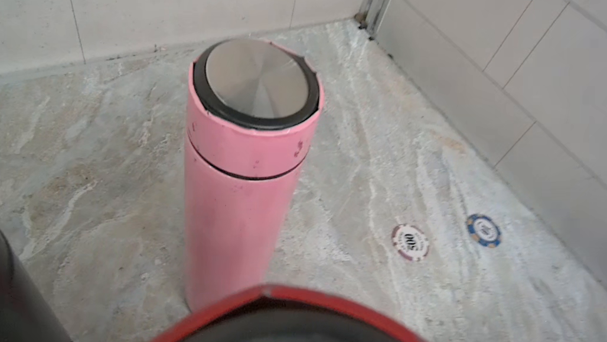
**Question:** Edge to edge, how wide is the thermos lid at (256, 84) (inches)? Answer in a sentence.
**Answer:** The real-world width of the thermos lid at (256, 84) is close to 2.2 inches.

